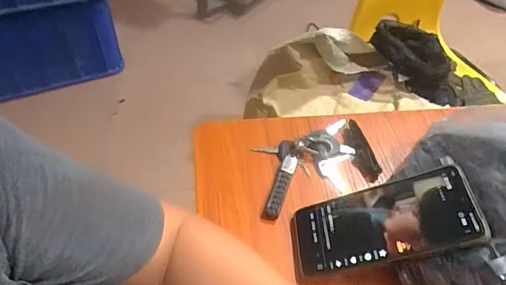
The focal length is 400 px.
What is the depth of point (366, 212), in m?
0.373
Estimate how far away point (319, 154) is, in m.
0.456
